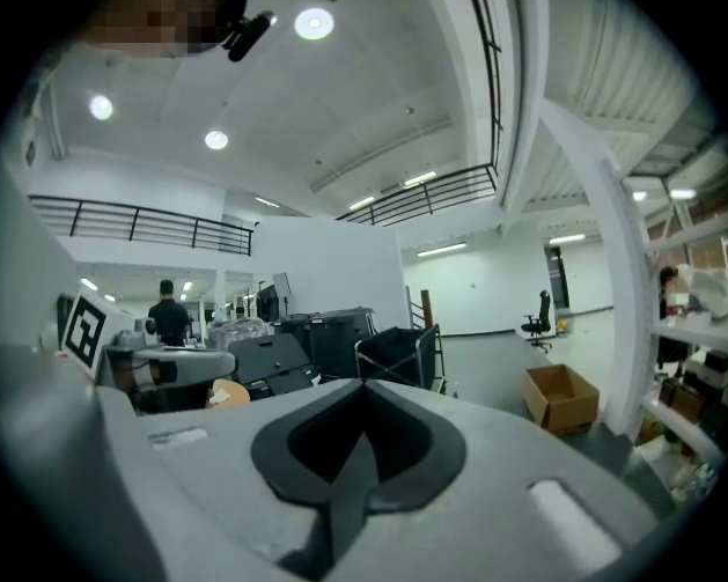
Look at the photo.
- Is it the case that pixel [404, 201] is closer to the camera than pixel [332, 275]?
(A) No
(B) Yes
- A
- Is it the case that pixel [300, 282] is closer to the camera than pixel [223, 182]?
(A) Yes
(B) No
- A
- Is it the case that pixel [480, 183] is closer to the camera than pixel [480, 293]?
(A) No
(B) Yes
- B
